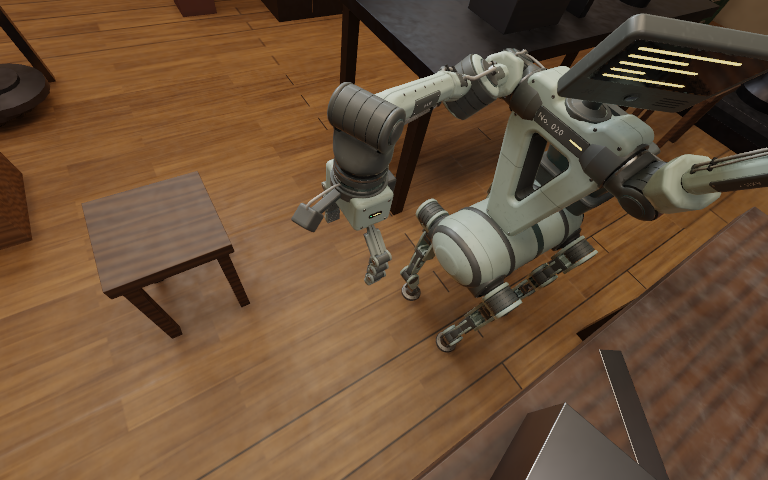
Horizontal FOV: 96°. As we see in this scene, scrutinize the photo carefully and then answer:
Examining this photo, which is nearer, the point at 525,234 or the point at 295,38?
the point at 525,234

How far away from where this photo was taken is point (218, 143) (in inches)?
80.05

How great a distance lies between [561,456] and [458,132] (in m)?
2.217

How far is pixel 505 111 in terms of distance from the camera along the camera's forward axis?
2637 mm

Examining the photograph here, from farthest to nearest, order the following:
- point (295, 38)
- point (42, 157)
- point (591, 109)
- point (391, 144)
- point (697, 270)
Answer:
point (295, 38) > point (42, 157) > point (697, 270) > point (591, 109) > point (391, 144)

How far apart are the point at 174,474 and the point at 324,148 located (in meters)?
1.702

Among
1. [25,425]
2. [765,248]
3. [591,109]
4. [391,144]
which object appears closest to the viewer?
[391,144]

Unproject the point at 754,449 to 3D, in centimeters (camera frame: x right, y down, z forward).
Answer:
(68.8, 38.9, 64.2)

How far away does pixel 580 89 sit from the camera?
0.624m

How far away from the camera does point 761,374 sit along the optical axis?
732 mm

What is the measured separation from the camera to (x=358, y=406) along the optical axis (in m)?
1.362

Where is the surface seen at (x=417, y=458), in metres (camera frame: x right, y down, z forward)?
(0.125, 0.817, 1.293)

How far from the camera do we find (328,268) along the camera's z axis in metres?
1.680

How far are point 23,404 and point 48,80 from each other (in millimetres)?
1943

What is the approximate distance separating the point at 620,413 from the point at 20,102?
2.787m

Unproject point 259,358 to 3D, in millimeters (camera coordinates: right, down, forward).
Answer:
(-507, 483, 1408)

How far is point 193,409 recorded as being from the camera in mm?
1278

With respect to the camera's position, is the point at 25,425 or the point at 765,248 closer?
the point at 765,248

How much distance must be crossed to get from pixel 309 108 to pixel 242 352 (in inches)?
64.14

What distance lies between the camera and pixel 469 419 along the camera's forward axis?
139.3 cm

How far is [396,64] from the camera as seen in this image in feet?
9.144

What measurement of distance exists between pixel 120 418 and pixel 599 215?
2583 millimetres

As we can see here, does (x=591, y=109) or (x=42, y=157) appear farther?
(x=42, y=157)
